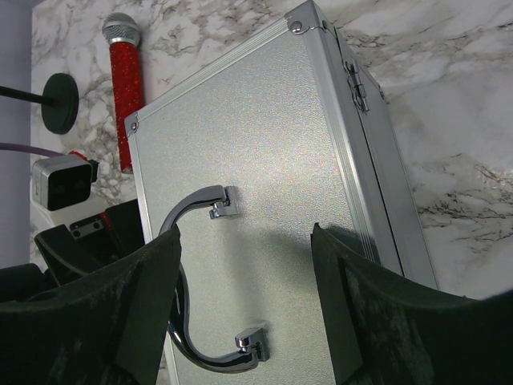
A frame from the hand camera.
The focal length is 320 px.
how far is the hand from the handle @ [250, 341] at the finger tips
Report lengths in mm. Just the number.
60
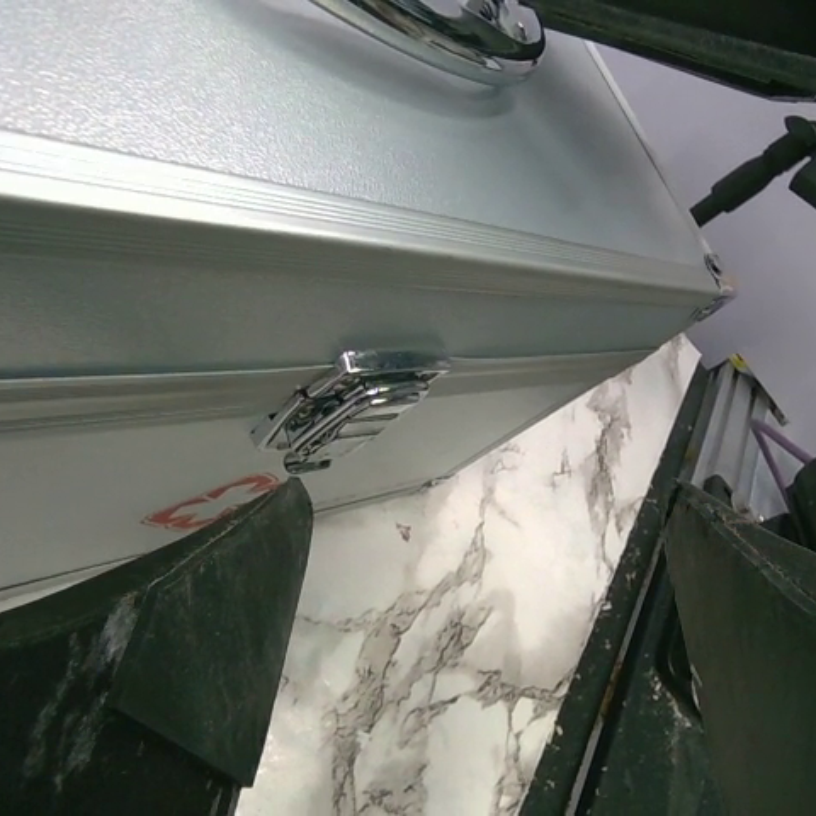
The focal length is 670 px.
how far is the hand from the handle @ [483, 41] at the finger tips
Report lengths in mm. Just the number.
97
